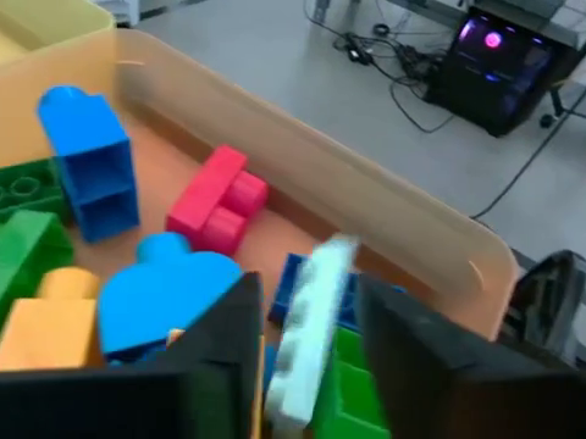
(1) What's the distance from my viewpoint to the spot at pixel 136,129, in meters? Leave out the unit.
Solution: 0.271
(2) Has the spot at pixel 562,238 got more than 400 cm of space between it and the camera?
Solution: no
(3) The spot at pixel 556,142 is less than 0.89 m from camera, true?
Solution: no
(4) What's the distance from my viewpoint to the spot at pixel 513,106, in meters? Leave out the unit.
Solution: 1.940
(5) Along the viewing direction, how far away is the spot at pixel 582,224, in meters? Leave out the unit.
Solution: 1.693
